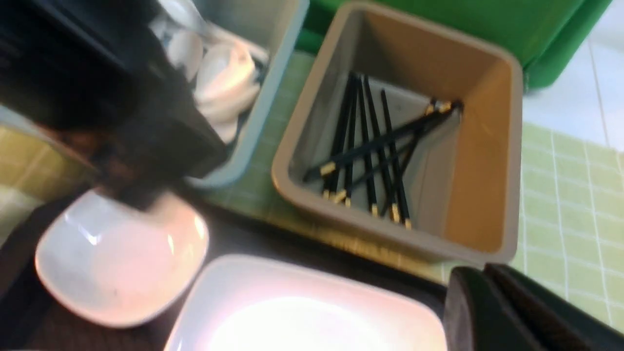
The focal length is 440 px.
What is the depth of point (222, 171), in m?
0.380
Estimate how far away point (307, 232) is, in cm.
45.9
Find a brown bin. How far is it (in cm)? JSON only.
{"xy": [417, 56], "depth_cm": 56.2}
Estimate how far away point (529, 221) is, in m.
0.525
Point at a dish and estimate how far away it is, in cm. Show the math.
Location: (120, 256)
Endpoints: (70, 206), (175, 299)
Size in the image = √((175 − 70)² + (299 − 206)²) = 140 px
True size ≈ 12.8 cm
Distance from the camera = focal length × true size ÷ size in the image = 440 × 12.8 ÷ 140 = 40.2 cm
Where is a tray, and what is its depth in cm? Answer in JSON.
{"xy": [40, 327], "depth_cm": 36.6}
